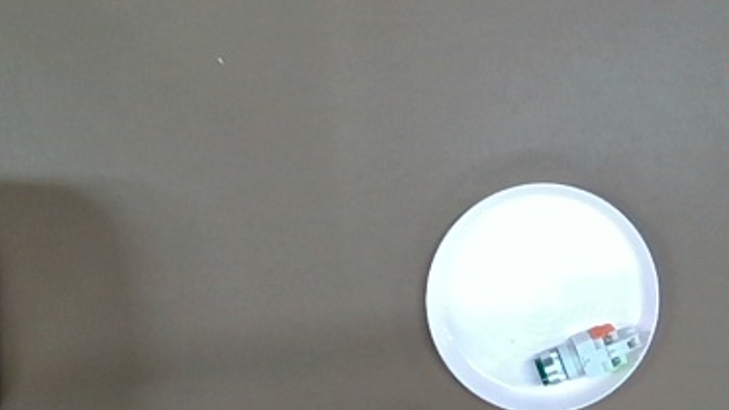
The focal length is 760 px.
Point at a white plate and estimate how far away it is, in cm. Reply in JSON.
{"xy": [541, 263], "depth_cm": 61.3}
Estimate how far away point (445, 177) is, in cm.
61.1
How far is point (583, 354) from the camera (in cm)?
59.2
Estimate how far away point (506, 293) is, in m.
0.616
